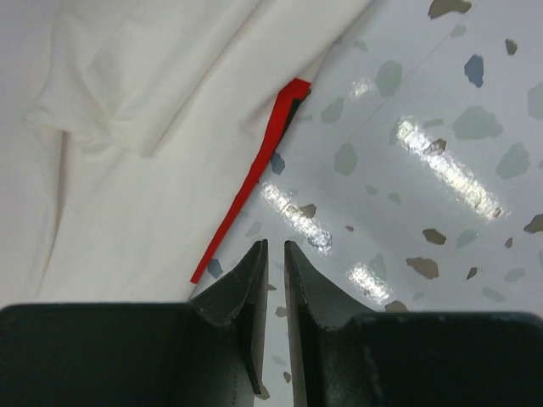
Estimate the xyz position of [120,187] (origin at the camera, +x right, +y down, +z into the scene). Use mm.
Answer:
(-117, -16, 246)

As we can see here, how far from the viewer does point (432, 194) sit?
19.2 centimetres

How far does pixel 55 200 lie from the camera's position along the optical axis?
0.868ft

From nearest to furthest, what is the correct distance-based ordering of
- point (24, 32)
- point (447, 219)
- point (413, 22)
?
point (413, 22) < point (447, 219) < point (24, 32)

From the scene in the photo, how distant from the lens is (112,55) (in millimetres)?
219

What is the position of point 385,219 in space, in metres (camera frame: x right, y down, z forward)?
(0.065, 0.006, 0.203)

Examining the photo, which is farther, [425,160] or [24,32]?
[24,32]

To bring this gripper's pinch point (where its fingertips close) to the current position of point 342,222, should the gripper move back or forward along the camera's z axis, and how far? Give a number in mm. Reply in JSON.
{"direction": "forward", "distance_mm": 61}

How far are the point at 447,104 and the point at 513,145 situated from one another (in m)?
0.041

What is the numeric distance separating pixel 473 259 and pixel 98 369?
212 millimetres

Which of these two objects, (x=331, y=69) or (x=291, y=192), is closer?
(x=331, y=69)

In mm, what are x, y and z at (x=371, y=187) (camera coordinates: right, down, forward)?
(56, -13, 200)

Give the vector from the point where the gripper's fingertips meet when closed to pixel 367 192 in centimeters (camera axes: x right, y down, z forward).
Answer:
(5.5, -2.8, 5.2)

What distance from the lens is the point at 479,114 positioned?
0.175m

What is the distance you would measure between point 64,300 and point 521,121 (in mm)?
361

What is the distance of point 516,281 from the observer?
19.3cm

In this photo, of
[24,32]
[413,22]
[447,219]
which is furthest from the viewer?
[24,32]

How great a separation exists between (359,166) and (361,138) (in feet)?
0.054

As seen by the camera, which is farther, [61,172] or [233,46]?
[61,172]

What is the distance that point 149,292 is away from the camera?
0.265 meters

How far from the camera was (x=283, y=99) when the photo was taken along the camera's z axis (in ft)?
0.635

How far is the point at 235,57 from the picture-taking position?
0.200 m

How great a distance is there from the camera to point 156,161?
0.232 m

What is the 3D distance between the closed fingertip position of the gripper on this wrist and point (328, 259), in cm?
7.9

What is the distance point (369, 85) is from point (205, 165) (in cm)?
11.4

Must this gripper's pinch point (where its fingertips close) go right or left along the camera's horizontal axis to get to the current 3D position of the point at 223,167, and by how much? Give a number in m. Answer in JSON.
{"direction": "left", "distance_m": 0.035}

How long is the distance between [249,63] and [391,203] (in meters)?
0.119
